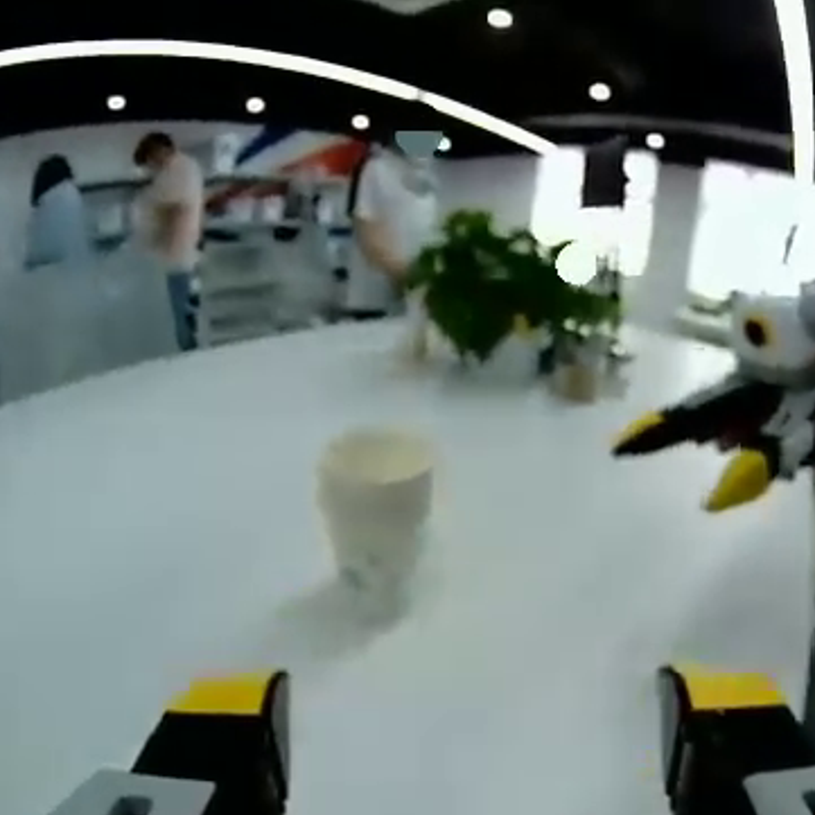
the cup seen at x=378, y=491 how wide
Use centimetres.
~6.3 centimetres.
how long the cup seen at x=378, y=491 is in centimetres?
~13.4 centimetres.
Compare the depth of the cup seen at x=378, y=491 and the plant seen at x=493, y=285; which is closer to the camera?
The cup.
